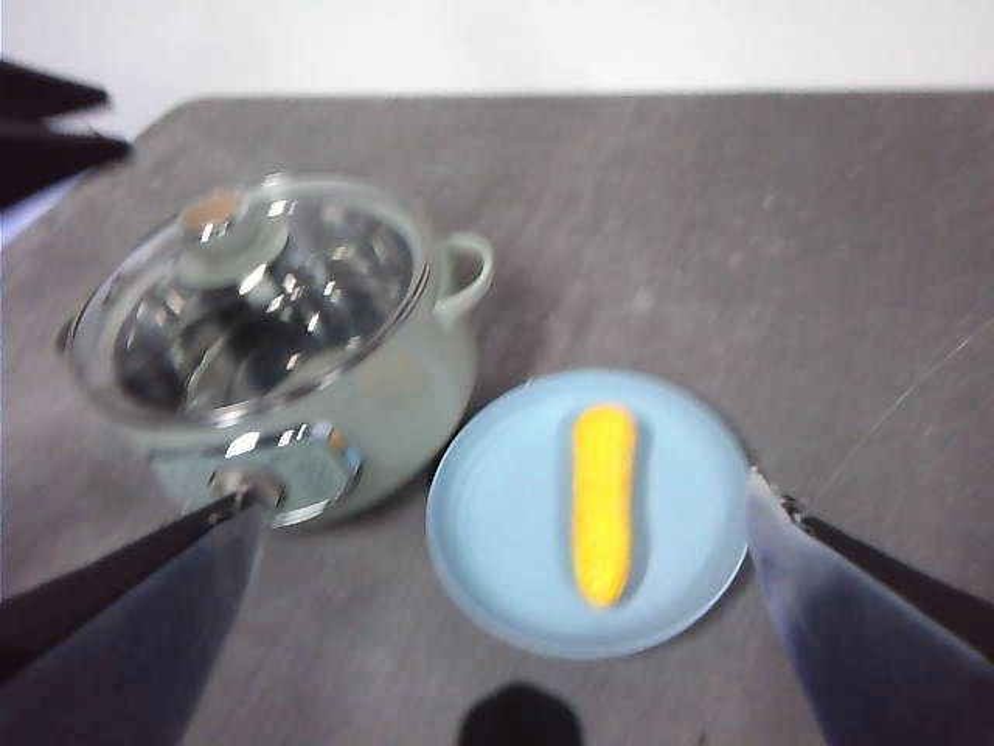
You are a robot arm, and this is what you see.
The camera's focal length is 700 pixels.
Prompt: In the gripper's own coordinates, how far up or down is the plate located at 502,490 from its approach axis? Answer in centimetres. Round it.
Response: 17 centimetres down

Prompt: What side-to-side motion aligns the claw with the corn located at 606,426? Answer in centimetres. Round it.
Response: 6 centimetres right

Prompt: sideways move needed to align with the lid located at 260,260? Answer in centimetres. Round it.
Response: 15 centimetres left

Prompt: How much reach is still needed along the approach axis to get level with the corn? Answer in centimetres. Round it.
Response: 29 centimetres

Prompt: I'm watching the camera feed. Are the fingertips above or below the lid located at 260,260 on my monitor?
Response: below

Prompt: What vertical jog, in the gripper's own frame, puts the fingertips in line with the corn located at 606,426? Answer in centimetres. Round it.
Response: 12 centimetres down

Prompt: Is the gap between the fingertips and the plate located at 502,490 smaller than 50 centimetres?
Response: yes

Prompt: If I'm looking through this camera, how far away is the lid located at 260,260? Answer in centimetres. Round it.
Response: 43 centimetres

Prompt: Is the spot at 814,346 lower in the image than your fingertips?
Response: no

